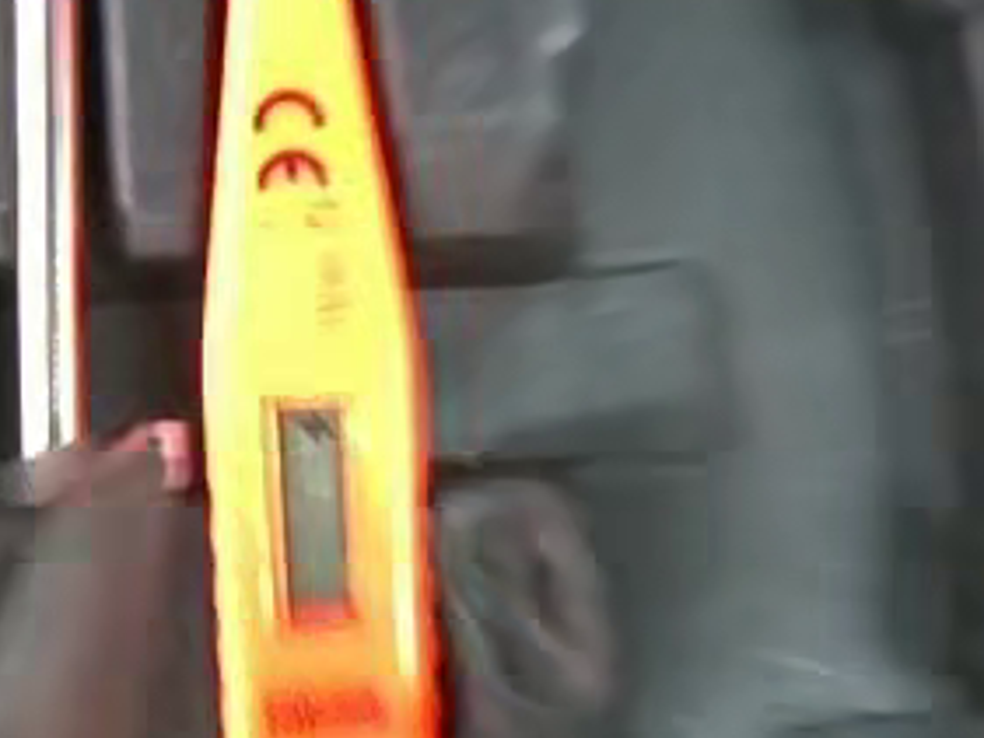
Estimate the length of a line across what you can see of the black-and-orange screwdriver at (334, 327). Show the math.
True size ≈ 1.7 cm
Opposite edges: (205, 335), (415, 323)
Size in the image = sqrt((415 - 205)^2 + (335 - 323)^2) = 210 px
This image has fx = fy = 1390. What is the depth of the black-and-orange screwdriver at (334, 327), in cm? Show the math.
Depth = focal length * true size / size in the image = 1390 * 1.7 / 210 = 11.3 cm
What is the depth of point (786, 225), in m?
0.14
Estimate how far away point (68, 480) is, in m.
0.09
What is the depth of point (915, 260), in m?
0.14
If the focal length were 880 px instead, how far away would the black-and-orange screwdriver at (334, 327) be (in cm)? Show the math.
Depth = focal length * true size / size in the image = 880 * 1.7 / 210 = 7.1 cm
